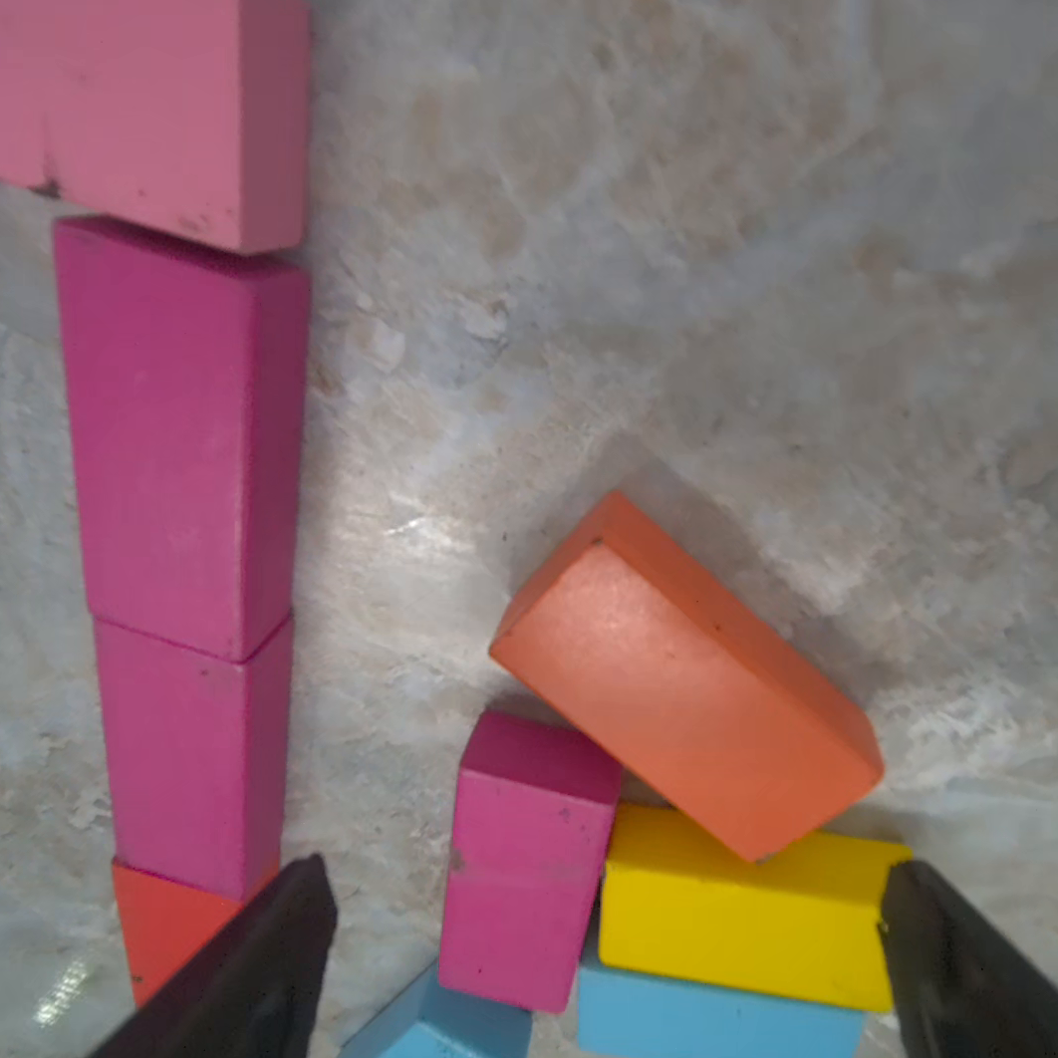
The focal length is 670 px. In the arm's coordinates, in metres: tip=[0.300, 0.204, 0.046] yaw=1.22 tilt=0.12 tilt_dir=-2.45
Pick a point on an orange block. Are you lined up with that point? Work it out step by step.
Orange block: at (687, 683)
Where the gripper would land: (637, 783)
Gap right in the image ≈ 0.007 m
Gap up in the image ≈ 0.021 m
Image right, in the arm's axes = (cos(yaw), sin(yaw)) = (cos(1.22), sin(1.22)) = (0.344, 0.939)
Image up, in the arm's axes = (-sin(yaw), cos(yaw)) = (-0.939, 0.344)
Move = gap right × image right + gap up × image up = 0.007 × (0.344, 0.939) + 0.021 × (-0.939, 0.344) = (-0.017, 0.014) m
Goal = tip + move = (0.300, 0.204) + (-0.017, 0.014) = (0.283, 0.218) m
Length of the move = √((-0.017)² + 0.014²) = 0.022 m
Lined up (within 0.02 m)? 0.022 ≥ 0.02, so no
